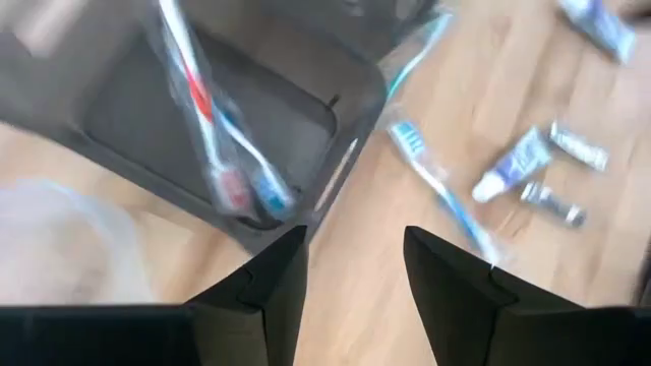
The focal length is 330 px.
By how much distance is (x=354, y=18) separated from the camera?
237 millimetres

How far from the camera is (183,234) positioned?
0.801 feet

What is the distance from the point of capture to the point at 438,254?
0.081 meters

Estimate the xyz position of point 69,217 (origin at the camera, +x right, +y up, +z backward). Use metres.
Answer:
(-0.180, -0.021, -0.227)

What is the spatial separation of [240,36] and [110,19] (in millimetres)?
89

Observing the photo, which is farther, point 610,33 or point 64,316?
point 610,33

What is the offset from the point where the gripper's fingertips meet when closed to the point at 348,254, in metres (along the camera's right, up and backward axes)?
(0.006, -0.037, -0.163)

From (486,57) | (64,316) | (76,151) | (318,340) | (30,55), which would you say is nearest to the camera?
(64,316)

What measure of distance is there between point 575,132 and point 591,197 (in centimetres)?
6.9

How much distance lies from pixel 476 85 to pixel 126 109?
0.299 meters

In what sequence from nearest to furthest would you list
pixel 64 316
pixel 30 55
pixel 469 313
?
pixel 64 316 < pixel 469 313 < pixel 30 55

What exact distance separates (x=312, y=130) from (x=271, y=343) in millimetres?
219

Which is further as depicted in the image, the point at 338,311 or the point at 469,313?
the point at 338,311

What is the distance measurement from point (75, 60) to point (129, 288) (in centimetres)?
16.3

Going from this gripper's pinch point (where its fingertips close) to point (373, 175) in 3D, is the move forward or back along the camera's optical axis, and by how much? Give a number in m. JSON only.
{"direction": "forward", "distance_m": 0.172}

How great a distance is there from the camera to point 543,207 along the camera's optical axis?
31.7 cm

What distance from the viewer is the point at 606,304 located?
33.2cm

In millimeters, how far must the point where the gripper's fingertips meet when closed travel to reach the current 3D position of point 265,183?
144

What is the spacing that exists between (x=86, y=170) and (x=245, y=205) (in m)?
0.114

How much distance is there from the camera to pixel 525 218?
1.031ft

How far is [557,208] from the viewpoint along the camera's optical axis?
1.053 ft

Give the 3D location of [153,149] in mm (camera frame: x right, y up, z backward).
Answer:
(-129, 27, -241)

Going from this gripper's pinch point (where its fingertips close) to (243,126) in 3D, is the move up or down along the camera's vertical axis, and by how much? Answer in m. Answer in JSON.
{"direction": "up", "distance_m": 0.066}

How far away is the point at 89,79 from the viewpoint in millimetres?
233

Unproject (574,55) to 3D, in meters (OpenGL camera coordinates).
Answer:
(0.256, 0.137, -0.340)

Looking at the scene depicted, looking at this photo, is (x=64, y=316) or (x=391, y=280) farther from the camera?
(x=391, y=280)

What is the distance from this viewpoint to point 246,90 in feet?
0.849
